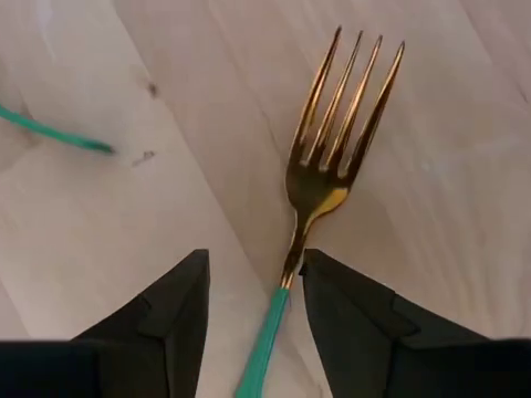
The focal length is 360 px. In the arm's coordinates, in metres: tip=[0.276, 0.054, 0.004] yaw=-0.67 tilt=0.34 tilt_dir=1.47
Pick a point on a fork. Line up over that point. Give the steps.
Fork: at (319, 187)
Spot straight below the gripper: (264, 261)
Error right in the image ≈ 0.017 m
Error up in the image ≈ 0.024 m
Image right, in the arm's axes = (cos(yaw), sin(yaw)) = (cos(-0.67), sin(-0.67)) = (0.784, -0.621)
Image up, in the arm's axes = (-sin(yaw), cos(yaw)) = (0.621, 0.784)
Move = error right × image right + error up × image up = 0.017 × (0.784, -0.621) + 0.024 × (0.621, 0.784) = (0.028, 0.008) m
New position = tip + move = (0.276, 0.054) + (0.028, 0.008) = (0.304, 0.062) m
Distance to move = √(0.028² + 0.008²) = 0.029 m
Already lined up (within 0.02 m)? 0.029 ≥ 0.02, so no
